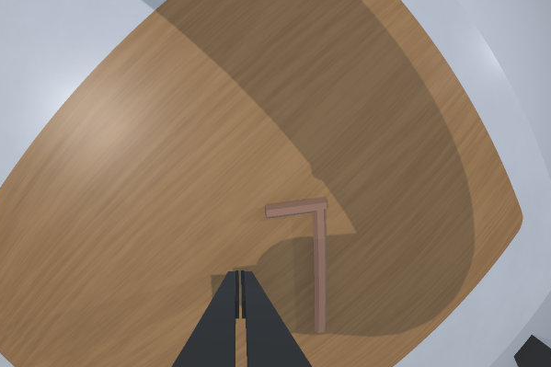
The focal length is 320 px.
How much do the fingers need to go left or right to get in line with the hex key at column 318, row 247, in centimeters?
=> right by 4.0
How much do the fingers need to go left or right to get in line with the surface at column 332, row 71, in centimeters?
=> right by 4.6
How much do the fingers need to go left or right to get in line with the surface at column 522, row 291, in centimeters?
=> right by 24.0
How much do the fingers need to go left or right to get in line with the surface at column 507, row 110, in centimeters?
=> right by 18.0
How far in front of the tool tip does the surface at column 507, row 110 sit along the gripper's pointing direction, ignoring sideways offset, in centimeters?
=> 1.3
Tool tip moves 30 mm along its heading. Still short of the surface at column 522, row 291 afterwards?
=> Nope.
